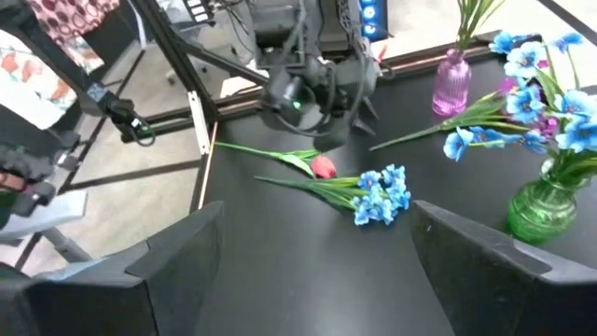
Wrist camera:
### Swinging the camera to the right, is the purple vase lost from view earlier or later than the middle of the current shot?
Later.

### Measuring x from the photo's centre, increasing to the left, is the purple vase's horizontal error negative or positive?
Negative.

